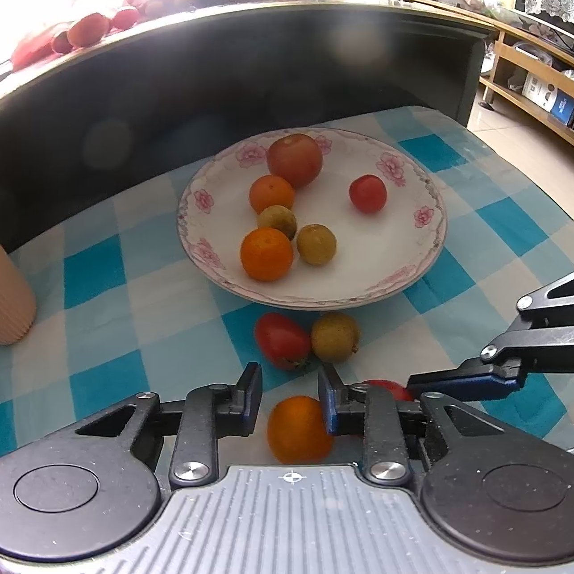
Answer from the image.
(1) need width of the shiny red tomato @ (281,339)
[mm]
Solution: 33
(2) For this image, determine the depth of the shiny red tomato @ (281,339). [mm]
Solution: 171
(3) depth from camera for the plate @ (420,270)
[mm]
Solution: 177
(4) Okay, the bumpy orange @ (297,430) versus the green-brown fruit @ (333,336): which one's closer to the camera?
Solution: bumpy orange
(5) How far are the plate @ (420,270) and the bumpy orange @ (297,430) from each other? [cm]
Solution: 10.9
